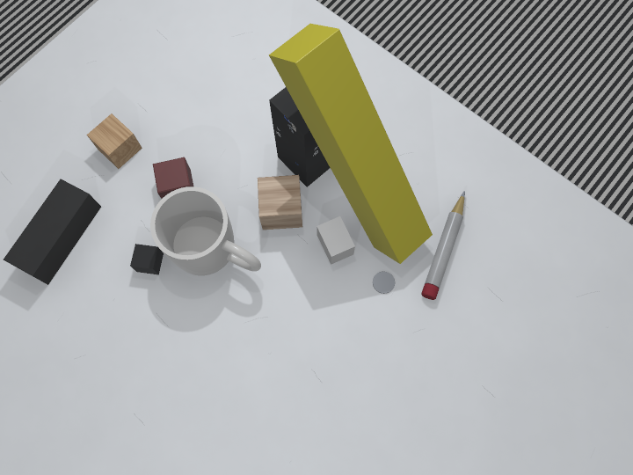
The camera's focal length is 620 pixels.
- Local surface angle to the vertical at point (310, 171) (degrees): 0
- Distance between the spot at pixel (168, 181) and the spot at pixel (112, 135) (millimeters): 83
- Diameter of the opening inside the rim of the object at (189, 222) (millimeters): 65
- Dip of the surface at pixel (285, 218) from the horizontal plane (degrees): 88
